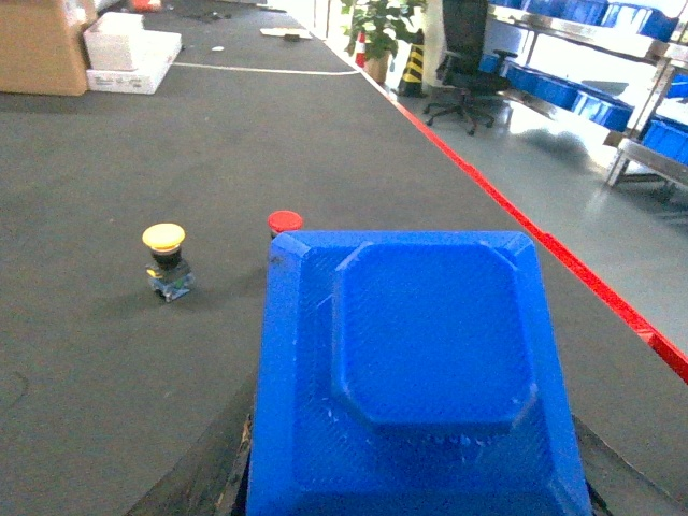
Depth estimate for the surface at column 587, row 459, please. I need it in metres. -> 0.067 meters
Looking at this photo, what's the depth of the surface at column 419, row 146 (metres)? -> 0.969 meters
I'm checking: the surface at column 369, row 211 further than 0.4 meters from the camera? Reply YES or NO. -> YES
